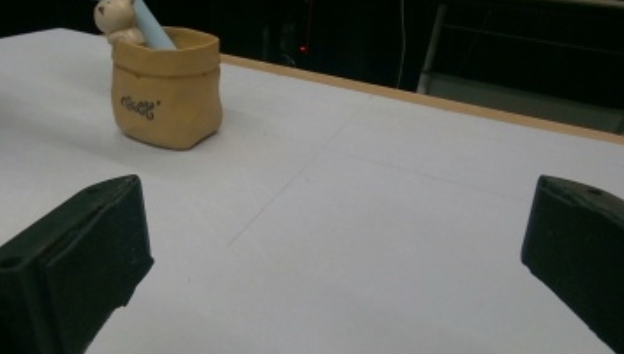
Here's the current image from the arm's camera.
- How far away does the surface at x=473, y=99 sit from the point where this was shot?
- The camera is 64.3 inches from the surface at x=473, y=99.
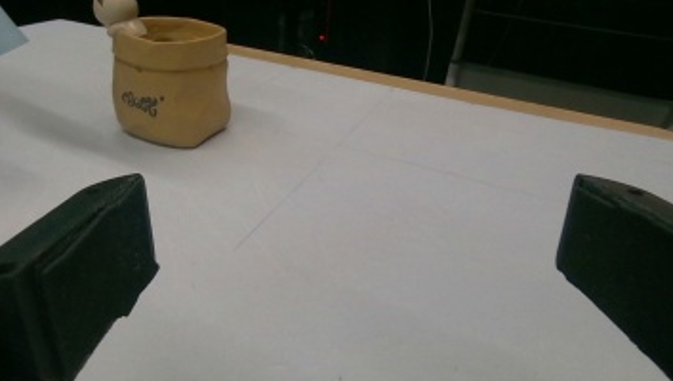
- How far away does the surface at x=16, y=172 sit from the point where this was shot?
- The camera is 9.9 inches from the surface at x=16, y=172.
